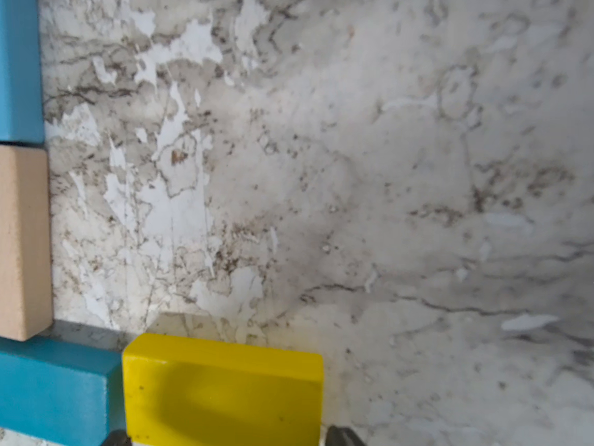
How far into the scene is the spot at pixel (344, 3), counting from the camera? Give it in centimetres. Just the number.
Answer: 9.8
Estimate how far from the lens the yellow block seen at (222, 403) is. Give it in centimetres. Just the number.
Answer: 8.8
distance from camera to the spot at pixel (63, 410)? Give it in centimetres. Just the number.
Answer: 9.8
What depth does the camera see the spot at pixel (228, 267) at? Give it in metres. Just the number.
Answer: 0.106
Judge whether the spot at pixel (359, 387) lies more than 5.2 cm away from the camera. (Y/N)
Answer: Y
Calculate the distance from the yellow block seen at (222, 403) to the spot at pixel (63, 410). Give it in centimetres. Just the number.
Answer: 6.0
